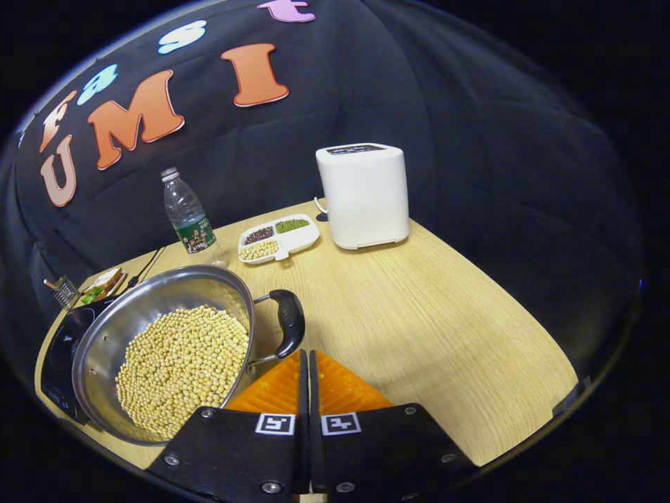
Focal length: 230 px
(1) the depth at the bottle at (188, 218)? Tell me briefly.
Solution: Around 11.2 in.
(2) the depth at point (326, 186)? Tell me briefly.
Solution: Around 11.5 in.
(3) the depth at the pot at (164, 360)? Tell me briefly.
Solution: Around 6.6 in.
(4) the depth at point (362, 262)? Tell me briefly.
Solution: Around 12.2 in.
